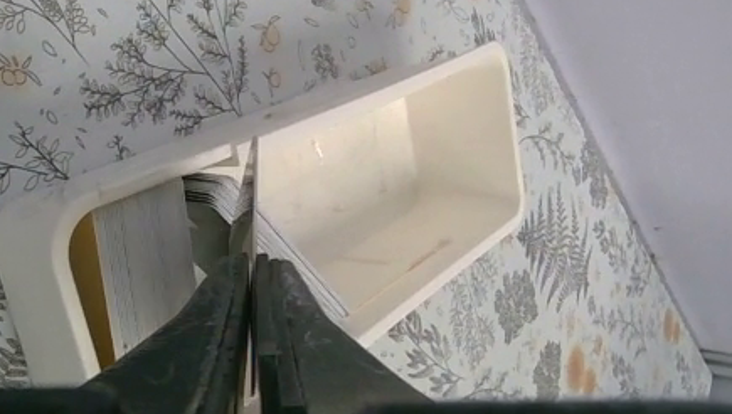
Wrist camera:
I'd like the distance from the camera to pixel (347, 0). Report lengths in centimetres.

About 37 centimetres

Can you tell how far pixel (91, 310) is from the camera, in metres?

About 0.19 metres

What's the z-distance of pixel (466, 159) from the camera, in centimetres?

About 40 centimetres

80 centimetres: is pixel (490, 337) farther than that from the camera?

No

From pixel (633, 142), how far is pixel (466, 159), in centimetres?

About 35 centimetres

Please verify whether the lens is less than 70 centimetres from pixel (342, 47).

Yes

